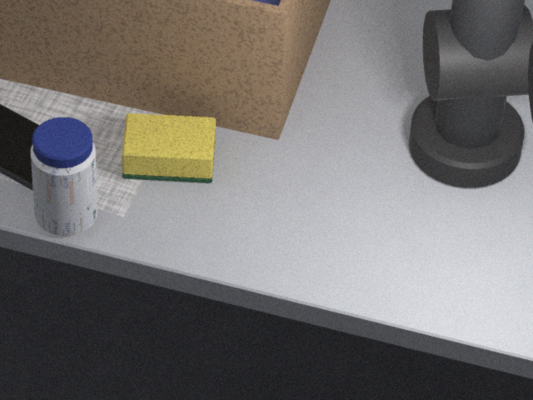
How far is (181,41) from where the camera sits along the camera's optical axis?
210.3cm

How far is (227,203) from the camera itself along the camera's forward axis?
6.912 feet

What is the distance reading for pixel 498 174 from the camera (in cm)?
212.4

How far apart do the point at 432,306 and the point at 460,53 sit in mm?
237

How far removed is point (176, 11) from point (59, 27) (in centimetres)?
13.1

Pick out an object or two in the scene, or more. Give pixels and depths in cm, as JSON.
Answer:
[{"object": "jar", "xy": [64, 176], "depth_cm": 200.2}]

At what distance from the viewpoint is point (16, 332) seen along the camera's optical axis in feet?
9.981

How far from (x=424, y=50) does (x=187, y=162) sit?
0.253 meters

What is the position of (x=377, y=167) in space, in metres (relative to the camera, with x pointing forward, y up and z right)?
(2.147, 0.032, 0.110)

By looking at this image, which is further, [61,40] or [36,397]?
[36,397]

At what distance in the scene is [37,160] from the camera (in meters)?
2.008

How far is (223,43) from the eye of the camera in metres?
2.090

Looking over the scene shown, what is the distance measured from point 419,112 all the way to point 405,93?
0.071 metres

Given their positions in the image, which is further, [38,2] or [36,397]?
[36,397]

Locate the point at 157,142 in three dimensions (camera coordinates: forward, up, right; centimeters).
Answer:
(210.7, 5.5, -10.5)

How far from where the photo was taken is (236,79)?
6.957ft

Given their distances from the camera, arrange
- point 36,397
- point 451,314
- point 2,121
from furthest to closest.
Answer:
point 36,397 → point 2,121 → point 451,314

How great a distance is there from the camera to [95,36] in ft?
6.985
